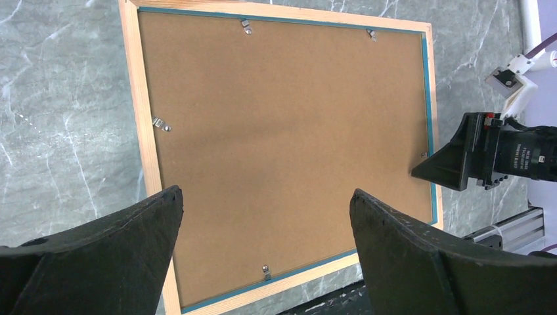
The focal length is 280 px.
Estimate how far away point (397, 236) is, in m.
0.090
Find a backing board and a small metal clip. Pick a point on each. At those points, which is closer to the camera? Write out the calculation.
Backing board: pixel (289, 102), depth ~ 34.8 cm
Small metal clip: pixel (159, 124), depth ~ 28.7 cm
Compare the depths: 28.7 < 34.8
Closer to the camera: small metal clip
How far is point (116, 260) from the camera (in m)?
0.087
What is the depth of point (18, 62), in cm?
24.1
